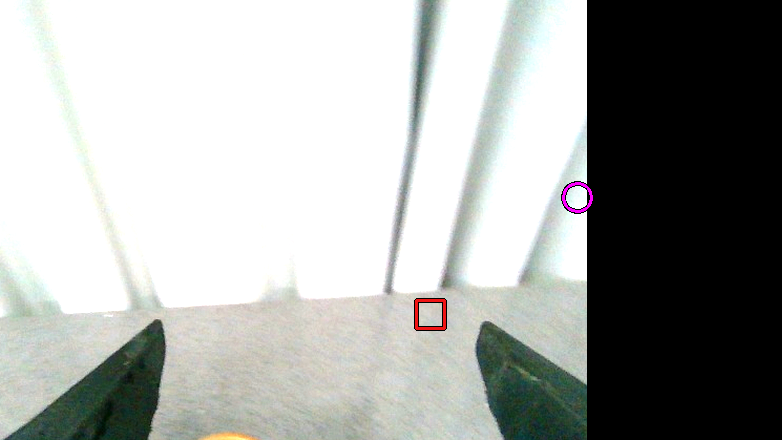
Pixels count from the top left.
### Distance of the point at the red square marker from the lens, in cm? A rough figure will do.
54cm

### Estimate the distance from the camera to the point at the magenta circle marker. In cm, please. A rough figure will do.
55cm

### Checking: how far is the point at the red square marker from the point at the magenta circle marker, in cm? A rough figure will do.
24cm

